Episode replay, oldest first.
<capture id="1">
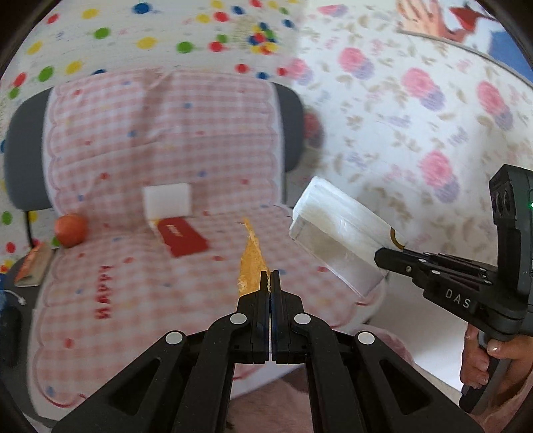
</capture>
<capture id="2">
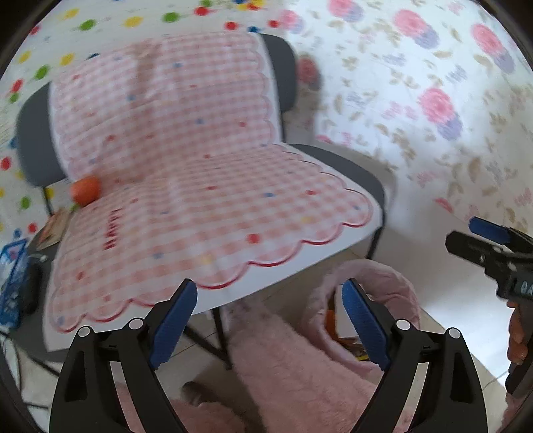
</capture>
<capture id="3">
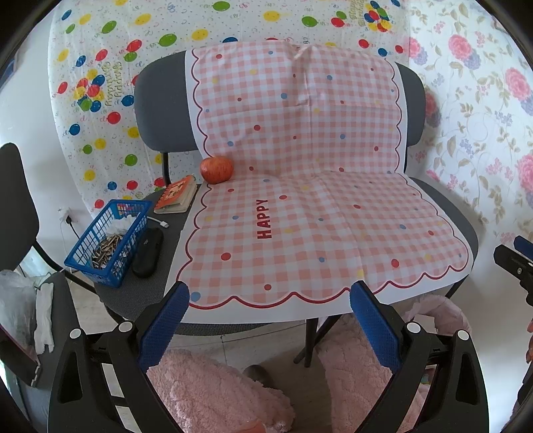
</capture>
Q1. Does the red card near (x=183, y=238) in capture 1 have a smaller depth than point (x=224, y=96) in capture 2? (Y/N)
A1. Y.

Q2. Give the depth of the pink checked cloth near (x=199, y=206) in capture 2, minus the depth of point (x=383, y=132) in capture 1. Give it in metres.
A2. -0.228

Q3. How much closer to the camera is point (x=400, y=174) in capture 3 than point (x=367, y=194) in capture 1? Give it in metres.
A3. 0.119

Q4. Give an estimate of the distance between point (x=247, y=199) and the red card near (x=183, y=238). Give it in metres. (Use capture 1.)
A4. 0.226

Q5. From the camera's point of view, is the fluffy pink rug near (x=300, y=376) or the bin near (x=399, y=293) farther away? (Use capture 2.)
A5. bin

